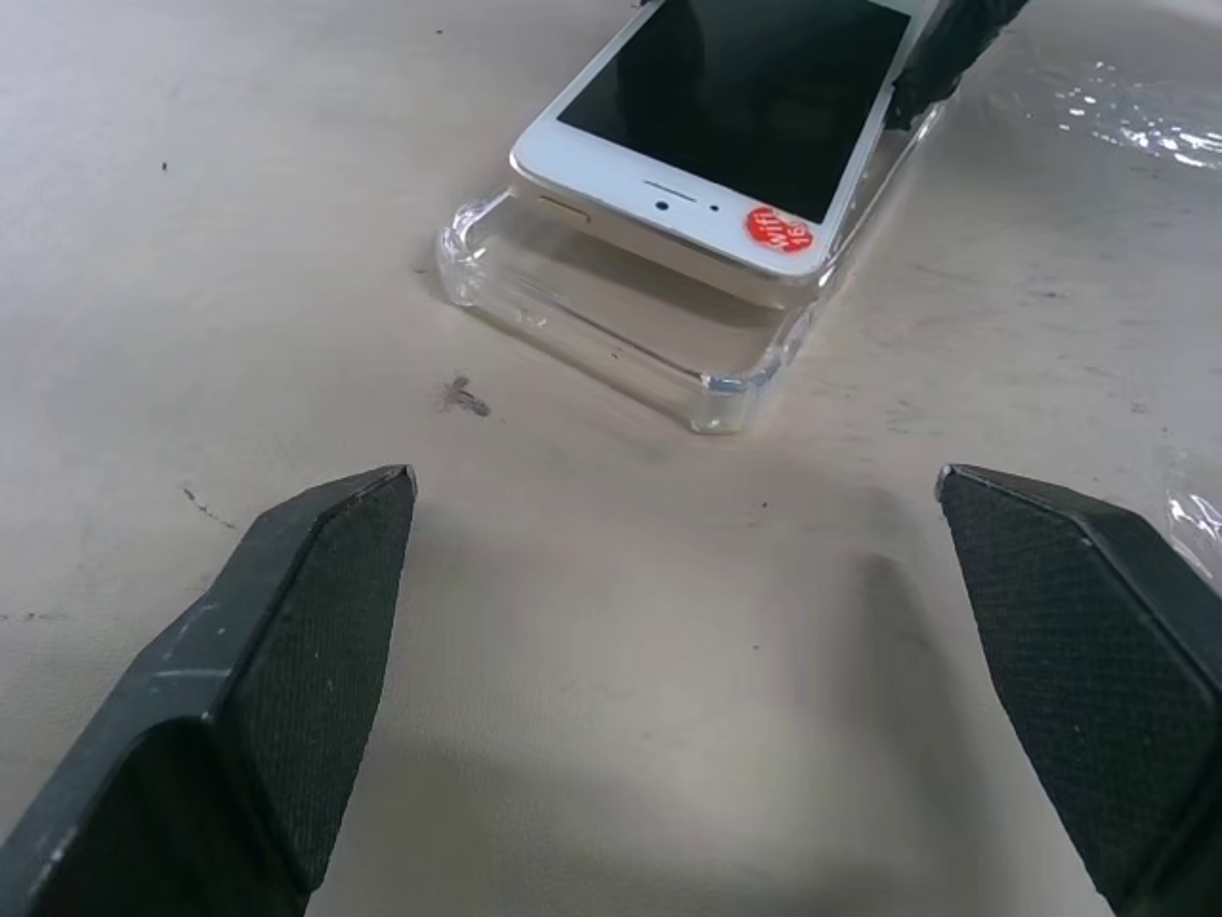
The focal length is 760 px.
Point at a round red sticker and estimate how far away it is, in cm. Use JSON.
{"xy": [791, 237], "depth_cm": 12.0}
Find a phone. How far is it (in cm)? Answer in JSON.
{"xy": [707, 148], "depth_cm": 13.1}
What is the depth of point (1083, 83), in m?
0.19
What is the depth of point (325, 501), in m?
0.08
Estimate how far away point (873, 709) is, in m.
0.09
